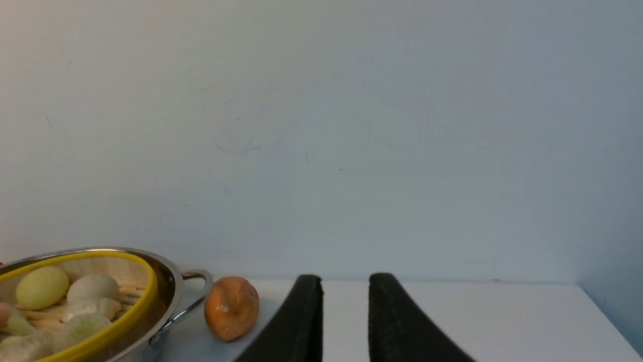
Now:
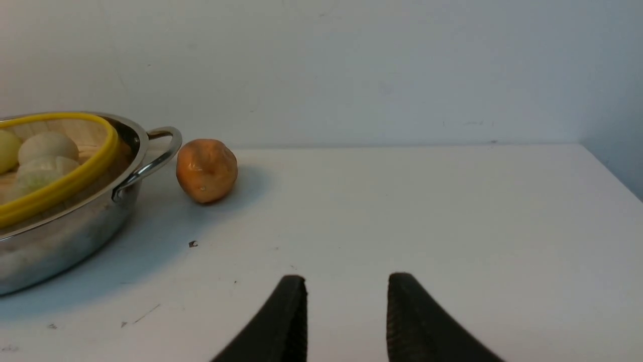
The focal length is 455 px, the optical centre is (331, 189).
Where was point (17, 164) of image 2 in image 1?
[63, 299]
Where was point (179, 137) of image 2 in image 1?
[211, 282]
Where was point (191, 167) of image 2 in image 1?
[218, 308]
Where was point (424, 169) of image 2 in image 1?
[431, 308]
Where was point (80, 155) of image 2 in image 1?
[120, 290]
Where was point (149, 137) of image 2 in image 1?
[183, 277]
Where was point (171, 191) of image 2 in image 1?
[197, 325]
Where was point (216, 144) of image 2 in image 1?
[242, 284]
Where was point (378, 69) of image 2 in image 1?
[388, 215]
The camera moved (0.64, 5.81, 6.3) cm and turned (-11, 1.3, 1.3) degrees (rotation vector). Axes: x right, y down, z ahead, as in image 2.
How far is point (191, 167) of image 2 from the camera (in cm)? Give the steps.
Same point in image 1: (218, 308)
Lens distortion: small
With the camera's turn undone = (218, 308) rotated by (11, -1.3, -1.3) degrees = (212, 221)
Shift in y = 221 - 167 = 54 px
Pixels from centre = 221 - 189 = 32 px
Depth = (focal length * move down - pixels from centre * move ahead) / shift = (455 * 5.81 - 32 * 6.3) / 54 = (2643.55 - 201.6) / 54 = 2441.95 / 54 = 45.2 cm
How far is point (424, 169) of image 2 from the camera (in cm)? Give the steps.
Same point in image 1: (431, 308)
Lens distortion: small
With the camera's turn undone = (431, 308) rotated by (11, -1.3, -1.3) degrees = (419, 216)
Shift in y = 216 - 169 = 47 px
Pixels from centre = 216 - 189 = 27 px
Depth = (focal length * move down - pixels from centre * move ahead) / shift = (455 * 5.81 - 27 * 6.3) / 47 = (2643.55 - 170.1) / 47 = 2473.45 / 47 = 52.6 cm
